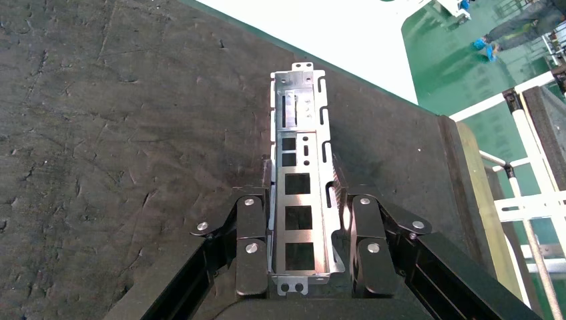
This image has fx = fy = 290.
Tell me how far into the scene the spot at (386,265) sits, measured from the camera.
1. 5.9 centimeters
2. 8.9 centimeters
2.
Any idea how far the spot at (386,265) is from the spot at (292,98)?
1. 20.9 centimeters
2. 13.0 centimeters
2.
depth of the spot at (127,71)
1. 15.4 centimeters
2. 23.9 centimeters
1.
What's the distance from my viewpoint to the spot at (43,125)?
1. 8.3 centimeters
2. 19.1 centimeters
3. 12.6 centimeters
3.
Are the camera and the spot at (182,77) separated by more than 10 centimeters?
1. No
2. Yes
2.
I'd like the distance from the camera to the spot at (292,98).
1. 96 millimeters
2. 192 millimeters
2.
